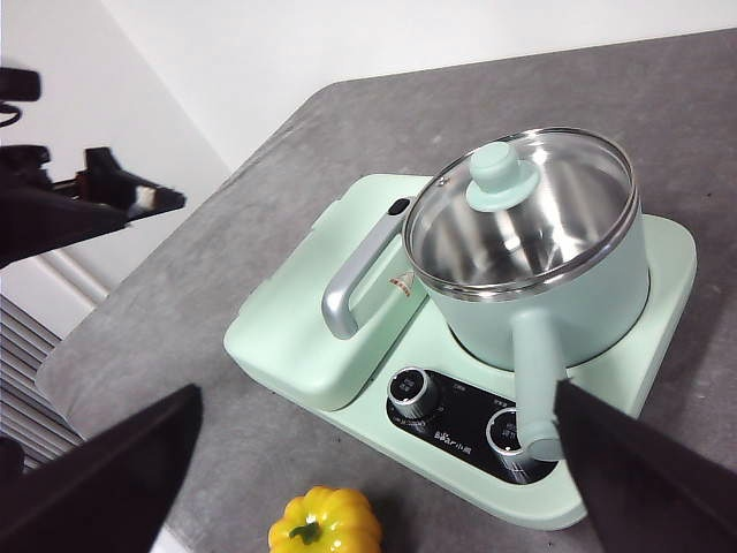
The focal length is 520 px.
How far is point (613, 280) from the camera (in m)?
0.318
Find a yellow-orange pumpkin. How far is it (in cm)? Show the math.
Position in the image: (325, 521)
Opposite edges: (279, 519), (377, 519)
Size in pixels = 377 - 279 = 98 px
Physical size: about 7.2 cm
Distance = focal length * physical size / size in pixels = 520 * 7.2 / 98 = 38.2 cm
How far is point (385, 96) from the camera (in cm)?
92.6
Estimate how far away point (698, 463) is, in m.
0.083
